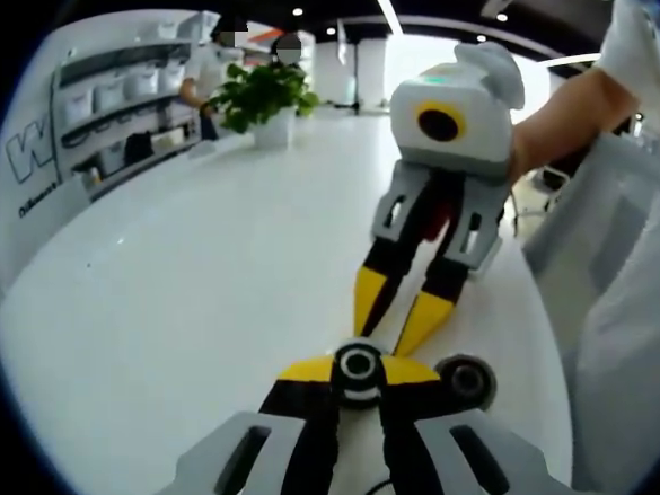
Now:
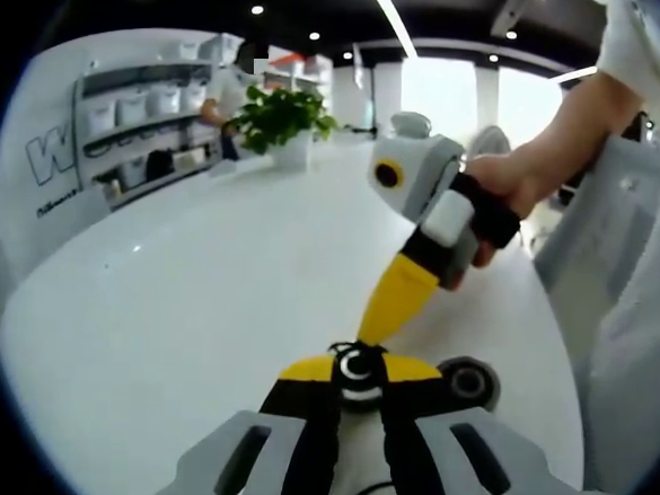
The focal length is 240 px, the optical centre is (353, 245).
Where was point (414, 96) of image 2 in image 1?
[398, 72]
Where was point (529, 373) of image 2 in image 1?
[521, 367]
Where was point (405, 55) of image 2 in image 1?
[390, 32]
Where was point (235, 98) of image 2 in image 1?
[214, 76]
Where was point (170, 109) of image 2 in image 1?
[148, 91]
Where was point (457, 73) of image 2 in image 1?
[443, 52]
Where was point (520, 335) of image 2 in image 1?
[512, 328]
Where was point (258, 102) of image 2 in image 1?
[239, 79]
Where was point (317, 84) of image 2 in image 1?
[299, 59]
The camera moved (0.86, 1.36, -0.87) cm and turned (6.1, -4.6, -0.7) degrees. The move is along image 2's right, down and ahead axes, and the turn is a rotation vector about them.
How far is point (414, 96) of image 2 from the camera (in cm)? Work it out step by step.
In image 1: (398, 72)
Lens distortion: too large to triangulate
Depth: about 433.4 cm
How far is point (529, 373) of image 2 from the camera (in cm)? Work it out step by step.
In image 1: (521, 367)
Lens distortion: too large to triangulate
Depth: about 11.2 cm
